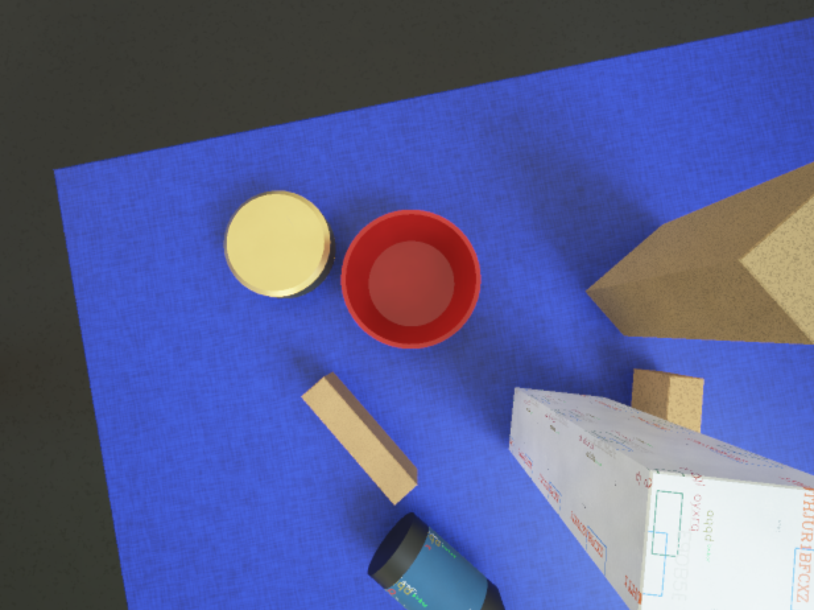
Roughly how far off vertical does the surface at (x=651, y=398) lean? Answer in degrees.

~0°.

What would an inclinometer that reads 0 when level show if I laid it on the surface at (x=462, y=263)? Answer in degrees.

~70°.

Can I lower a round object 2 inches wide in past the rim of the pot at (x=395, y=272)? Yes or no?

Yes.

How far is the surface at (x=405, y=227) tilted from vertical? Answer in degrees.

~20°.

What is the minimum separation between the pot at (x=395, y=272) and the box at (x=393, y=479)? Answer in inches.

~2 inches.

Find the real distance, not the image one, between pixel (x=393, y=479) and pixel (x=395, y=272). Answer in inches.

~7 inches.

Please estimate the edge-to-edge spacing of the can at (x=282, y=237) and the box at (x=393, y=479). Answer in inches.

~3 inches.

